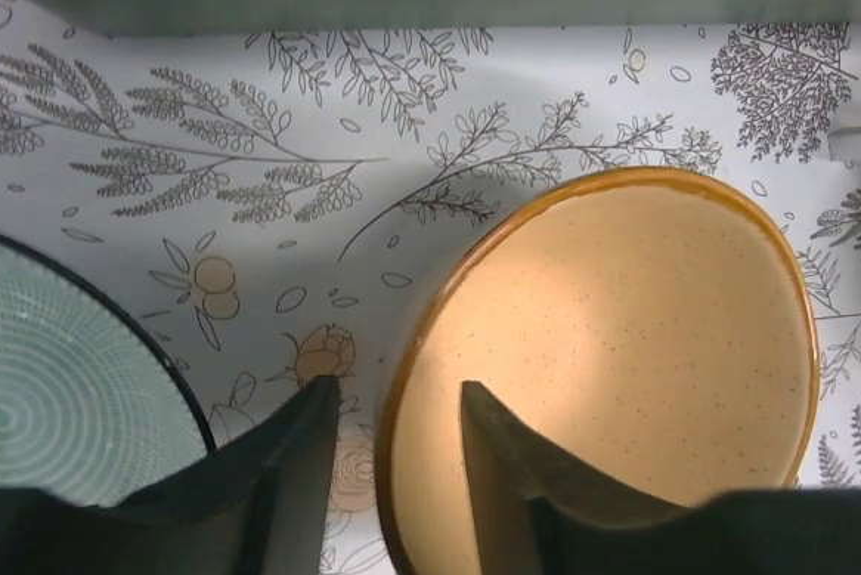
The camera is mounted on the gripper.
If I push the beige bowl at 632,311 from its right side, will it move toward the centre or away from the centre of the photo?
toward the centre
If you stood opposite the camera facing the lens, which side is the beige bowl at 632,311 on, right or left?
left
